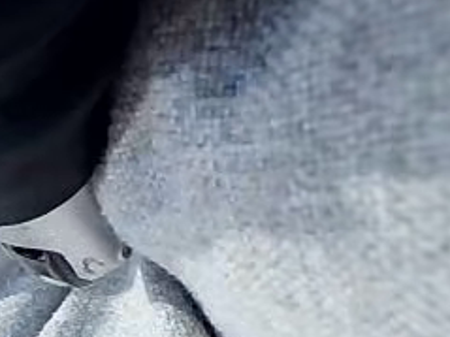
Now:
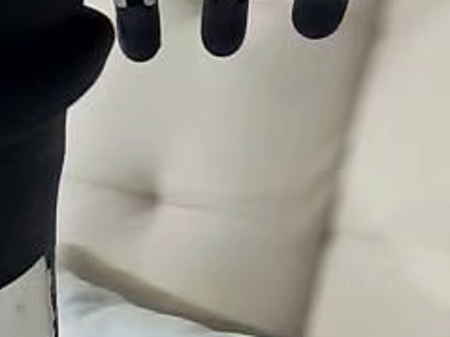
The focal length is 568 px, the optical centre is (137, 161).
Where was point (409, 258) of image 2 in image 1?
out of view
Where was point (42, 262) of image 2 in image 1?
on the gripper
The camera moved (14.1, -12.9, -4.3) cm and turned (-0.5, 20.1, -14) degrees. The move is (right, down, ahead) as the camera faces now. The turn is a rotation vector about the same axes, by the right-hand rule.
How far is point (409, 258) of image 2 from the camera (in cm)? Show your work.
In image 1: out of view, so can't triangulate
Estimated depth ≈ 41.7 cm
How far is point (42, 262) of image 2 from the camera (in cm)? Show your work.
In image 1: it moves with the camera, so can't triangulate
Estimated depth ≈ 7.5 cm
